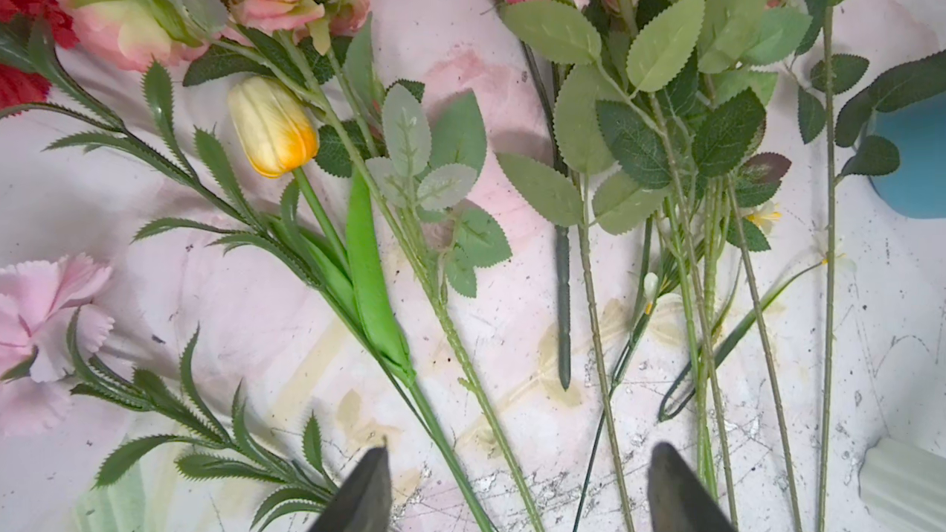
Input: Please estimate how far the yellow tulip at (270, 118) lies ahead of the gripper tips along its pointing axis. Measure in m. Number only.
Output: 0.152
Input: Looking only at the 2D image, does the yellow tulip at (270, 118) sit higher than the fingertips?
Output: yes
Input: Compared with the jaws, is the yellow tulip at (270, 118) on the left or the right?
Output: left
